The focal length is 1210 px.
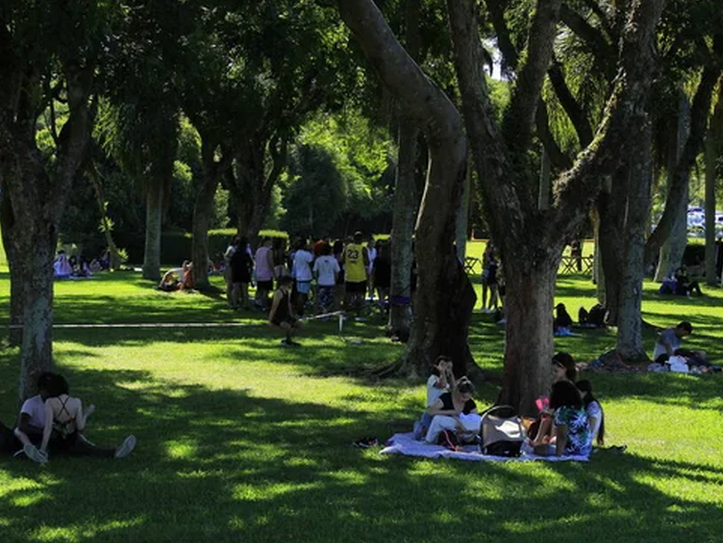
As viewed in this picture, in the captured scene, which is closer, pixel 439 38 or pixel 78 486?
pixel 78 486

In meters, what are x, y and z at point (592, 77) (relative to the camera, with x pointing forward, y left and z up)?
(21.18, -4.05, 3.39)

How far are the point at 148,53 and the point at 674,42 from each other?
8.03 meters

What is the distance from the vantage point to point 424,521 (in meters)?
7.98

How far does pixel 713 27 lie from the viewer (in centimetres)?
1754

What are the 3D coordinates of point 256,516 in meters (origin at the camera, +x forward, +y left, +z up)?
(8.08, 0.71, -1.64)

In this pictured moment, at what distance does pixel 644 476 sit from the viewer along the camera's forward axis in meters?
9.62

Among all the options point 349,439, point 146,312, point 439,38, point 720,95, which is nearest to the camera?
point 349,439

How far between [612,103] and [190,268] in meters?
21.6

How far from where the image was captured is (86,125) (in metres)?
11.9

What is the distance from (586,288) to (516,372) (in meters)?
26.3

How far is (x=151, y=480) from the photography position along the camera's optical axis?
9358mm

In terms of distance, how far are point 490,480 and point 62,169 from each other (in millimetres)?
5198

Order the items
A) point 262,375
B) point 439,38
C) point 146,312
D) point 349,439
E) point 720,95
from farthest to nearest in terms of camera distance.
1. point 720,95
2. point 146,312
3. point 439,38
4. point 262,375
5. point 349,439

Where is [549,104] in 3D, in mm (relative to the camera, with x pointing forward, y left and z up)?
(24614, -3821, 3394)

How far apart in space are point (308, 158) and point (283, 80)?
38967 mm

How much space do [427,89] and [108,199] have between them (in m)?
39.4

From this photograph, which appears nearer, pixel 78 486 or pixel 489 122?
pixel 78 486

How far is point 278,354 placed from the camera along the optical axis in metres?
18.7

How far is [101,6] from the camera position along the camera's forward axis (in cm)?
1131

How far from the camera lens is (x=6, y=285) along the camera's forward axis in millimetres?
36033

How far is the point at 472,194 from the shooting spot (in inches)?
1697

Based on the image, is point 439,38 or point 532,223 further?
point 439,38
